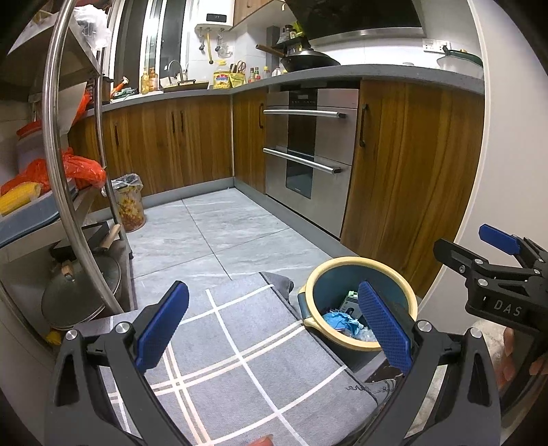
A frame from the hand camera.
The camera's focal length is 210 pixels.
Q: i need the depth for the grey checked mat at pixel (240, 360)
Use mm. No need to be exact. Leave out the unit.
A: 310
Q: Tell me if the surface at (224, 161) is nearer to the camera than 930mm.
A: Nope.
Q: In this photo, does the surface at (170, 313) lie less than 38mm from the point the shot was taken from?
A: Nope.
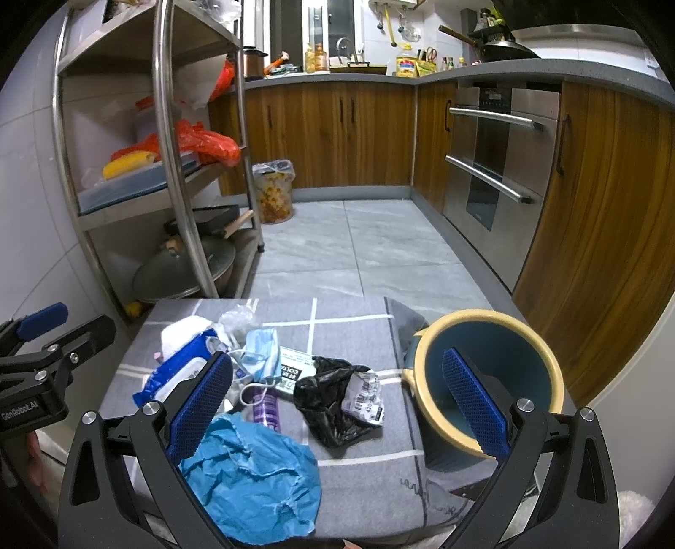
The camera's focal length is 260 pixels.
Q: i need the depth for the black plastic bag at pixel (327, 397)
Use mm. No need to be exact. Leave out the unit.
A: 274
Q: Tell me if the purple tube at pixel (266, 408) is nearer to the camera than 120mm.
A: Nope.
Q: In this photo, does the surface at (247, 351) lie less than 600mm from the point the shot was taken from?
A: Yep.
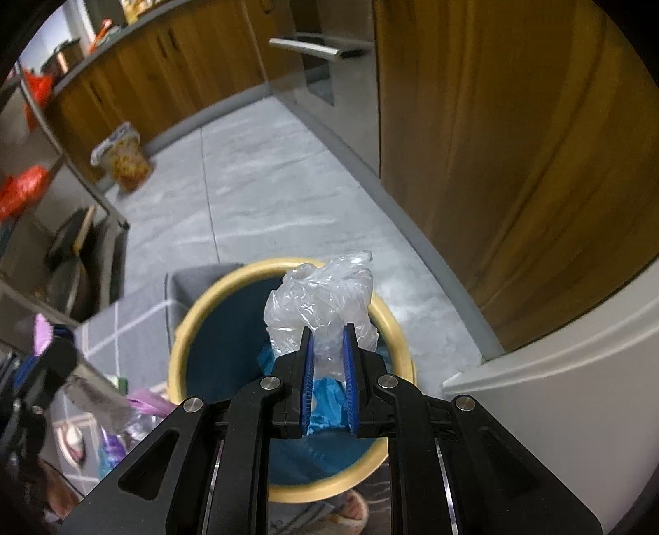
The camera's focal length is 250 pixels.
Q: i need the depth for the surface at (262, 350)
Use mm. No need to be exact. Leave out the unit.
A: 400
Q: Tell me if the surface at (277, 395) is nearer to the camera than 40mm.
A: Nope.
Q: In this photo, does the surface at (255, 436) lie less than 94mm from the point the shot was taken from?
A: Yep.
